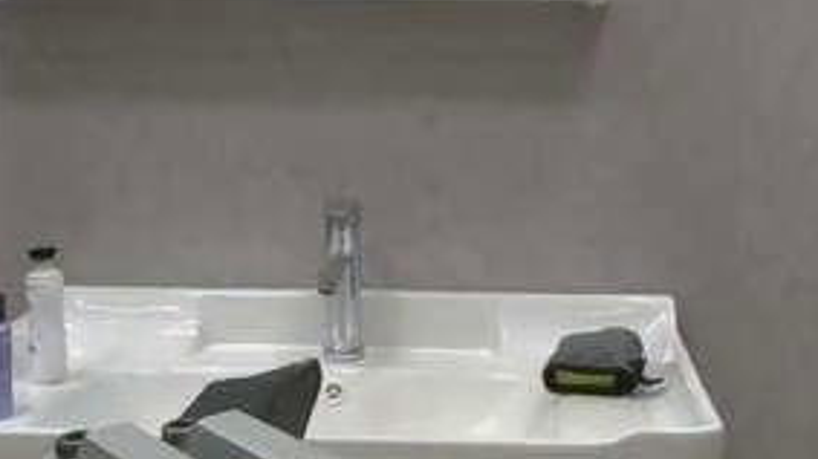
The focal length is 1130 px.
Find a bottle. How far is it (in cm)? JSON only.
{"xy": [44, 287], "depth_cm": 120.9}
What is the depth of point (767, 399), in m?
1.421
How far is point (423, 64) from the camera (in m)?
1.410
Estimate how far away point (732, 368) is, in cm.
142.0
